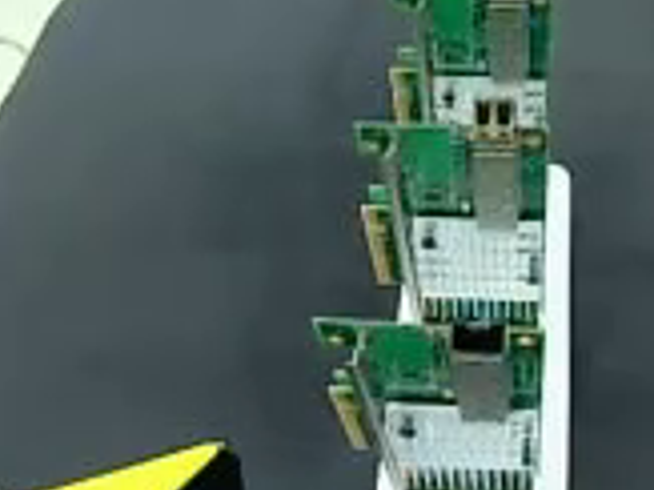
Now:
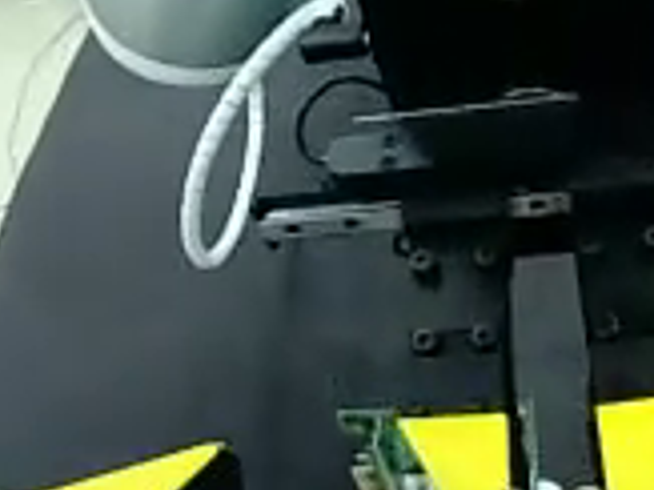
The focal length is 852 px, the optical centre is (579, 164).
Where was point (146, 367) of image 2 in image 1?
[208, 71]
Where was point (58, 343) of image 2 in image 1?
[127, 55]
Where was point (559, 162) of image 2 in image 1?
out of view
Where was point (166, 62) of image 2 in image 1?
out of view
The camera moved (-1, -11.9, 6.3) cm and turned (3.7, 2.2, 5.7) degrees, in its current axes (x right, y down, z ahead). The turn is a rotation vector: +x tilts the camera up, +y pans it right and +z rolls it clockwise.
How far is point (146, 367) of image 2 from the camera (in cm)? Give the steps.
Match in image 1: (208, 71)
Lens distortion: too large to triangulate
Estimated depth ≈ 43.3 cm
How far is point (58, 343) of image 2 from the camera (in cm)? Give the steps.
Match in image 1: (127, 55)
Lens distortion: too large to triangulate
Estimated depth ≈ 44.1 cm
